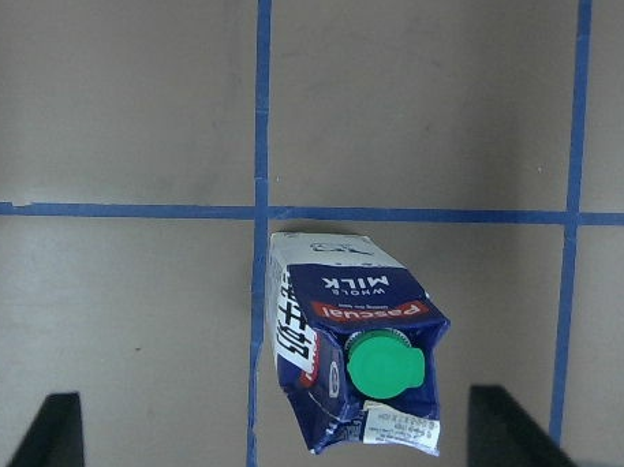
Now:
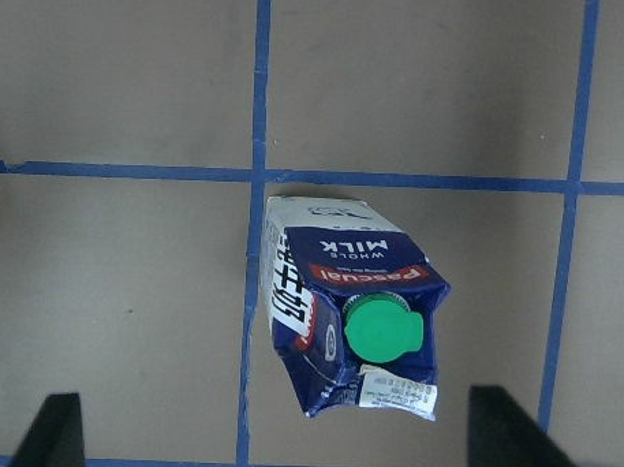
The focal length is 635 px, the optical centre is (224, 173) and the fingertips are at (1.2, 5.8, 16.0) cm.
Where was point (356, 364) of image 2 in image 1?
[360, 400]
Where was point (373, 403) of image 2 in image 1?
[377, 439]
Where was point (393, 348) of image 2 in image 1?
[396, 384]
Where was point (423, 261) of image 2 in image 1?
[424, 296]
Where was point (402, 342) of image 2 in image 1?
[403, 377]
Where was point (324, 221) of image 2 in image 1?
[326, 258]
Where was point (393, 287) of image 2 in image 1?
[394, 323]
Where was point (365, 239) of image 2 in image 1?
[366, 275]
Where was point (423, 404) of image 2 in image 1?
[427, 440]
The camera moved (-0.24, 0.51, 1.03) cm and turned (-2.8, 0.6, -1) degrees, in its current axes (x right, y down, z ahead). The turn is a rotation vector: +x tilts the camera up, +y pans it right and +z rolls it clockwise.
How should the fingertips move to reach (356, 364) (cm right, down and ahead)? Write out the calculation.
Same point in image 1: (360, 400)
Lens distortion: small
Without the rotation = (360, 400) rotated by (2.8, -0.6, 1) degrees = (347, 367)
Shift in x = 347 - 356 = -9 px, too small to triangulate
Estimated depth: about 29.7 cm
Right of the camera = (x - centre x) * depth / focal length = (356 - 224) * 29.7 / 635 = 6.2 cm
Down from the camera = (y - centre y) * depth / focal length = (364 - 173) * 29.7 / 635 = 8.9 cm
Offset = (right, down, depth) - fingertips = (6.2, 8.9, 29.7) - (1.2, 5.8, 16.0) = (5.0, 3.1, 13.7) cm
If I closed now, would that point be between the fingertips? no
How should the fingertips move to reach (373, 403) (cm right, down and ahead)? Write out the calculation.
Same point in image 1: (377, 439)
Lens distortion: small
Without the rotation = (377, 439) rotated by (2.8, -0.6, 1) degrees = (363, 405)
Shift in x = 363 - 373 = -10 px
Pixels from centre = 363 - 224 = 139 px
Depth = (focal length * move right - pixels from centre * move ahead) / shift = (635 * (-0.24) - 139 * 1.03) / (-10) = (-152.4 - 143.17) / (-10) = -295.57 / (-10) = 29.6 cm
Right of the camera = (x - centre x) * depth / focal length = (373 - 224) * 29.6 / 635 = 6.9 cm
Down from the camera = (y - centre y) * depth / focal length = (403 - 173) * 29.6 / 635 = 10.7 cm
Offset = (right, down, depth) - fingertips = (6.9, 10.7, 29.6) - (1.2, 5.8, 16.0) = (5.7, 4.9, 13.6) cm
If I closed now, would that point be between the fingertips? no
